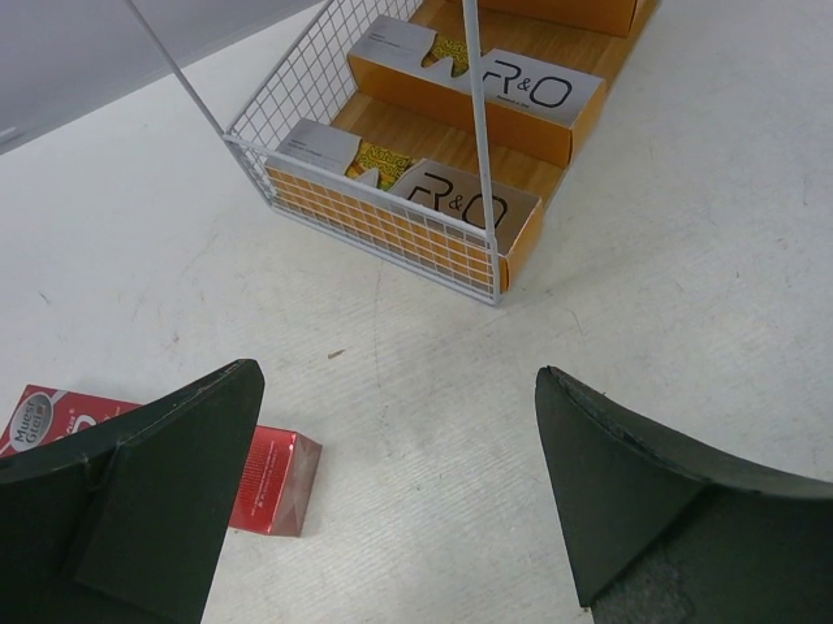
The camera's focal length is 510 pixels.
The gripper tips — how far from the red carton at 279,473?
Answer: 0.158 meters
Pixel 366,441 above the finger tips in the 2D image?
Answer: no
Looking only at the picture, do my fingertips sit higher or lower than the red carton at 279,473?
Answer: higher
